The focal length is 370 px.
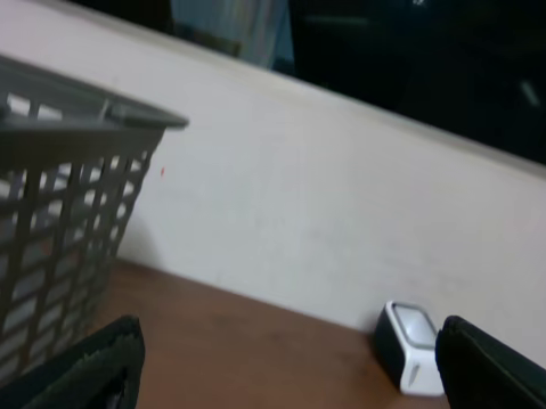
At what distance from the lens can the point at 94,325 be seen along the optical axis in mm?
469

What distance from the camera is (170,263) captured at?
65.9 cm

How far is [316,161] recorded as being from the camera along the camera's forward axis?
60.7 centimetres

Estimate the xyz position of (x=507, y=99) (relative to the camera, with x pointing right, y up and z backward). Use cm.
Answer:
(39.1, 17.5, -59.6)

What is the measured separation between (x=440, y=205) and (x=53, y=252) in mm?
563

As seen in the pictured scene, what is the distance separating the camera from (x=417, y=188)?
60.8 centimetres

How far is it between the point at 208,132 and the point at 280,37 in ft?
0.638

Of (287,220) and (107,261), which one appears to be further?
(287,220)

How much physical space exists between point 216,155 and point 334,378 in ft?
1.259

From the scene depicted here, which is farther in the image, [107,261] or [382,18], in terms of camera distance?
[382,18]

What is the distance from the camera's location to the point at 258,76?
0.585 m

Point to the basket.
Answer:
(22, 228)

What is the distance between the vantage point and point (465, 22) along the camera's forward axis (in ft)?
1.892

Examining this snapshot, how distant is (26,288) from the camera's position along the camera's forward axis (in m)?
0.232

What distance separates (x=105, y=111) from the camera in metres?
0.382

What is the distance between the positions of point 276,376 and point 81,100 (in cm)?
39.6

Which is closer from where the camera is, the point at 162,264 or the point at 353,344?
the point at 353,344

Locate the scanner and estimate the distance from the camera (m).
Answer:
[410,346], 0.520 m

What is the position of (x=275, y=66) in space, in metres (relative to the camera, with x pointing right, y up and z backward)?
(0.004, 0.226, -0.606)
